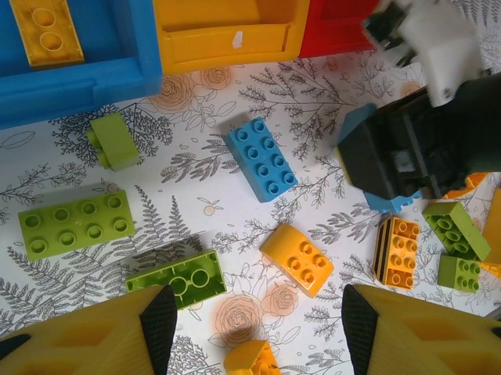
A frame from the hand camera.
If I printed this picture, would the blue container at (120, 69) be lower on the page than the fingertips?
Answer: No.
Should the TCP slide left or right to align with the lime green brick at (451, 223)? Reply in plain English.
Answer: Relative to the gripper, the lime green brick at (451, 223) is on the right.
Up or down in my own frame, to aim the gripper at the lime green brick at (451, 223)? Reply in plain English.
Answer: In the gripper's frame, the vertical direction toward the lime green brick at (451, 223) is down.
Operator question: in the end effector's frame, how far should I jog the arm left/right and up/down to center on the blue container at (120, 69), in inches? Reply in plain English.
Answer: In the gripper's own frame, pointing the fingers straight at the blue container at (120, 69) calls for a shift of 3.2 in to the left and 2.2 in up.
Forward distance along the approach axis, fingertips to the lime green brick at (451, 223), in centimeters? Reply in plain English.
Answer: Along the gripper's pointing direction, the lime green brick at (451, 223) lies ahead of the fingertips by 18.6 cm.
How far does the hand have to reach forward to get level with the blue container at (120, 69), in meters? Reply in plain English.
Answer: The axial distance from the jaws to the blue container at (120, 69) is 0.121 m.
